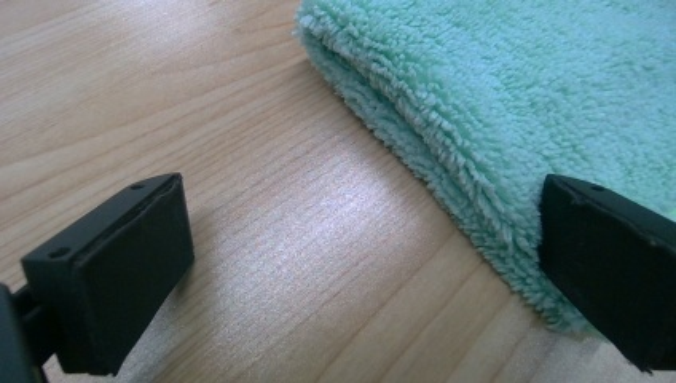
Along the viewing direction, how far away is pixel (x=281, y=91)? 0.12 metres
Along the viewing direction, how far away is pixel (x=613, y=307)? 0.07 metres
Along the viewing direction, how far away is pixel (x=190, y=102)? 0.11 metres
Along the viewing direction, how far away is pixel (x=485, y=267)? 0.10 metres
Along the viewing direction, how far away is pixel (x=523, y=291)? 0.09 metres
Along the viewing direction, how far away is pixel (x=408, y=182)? 0.11 metres
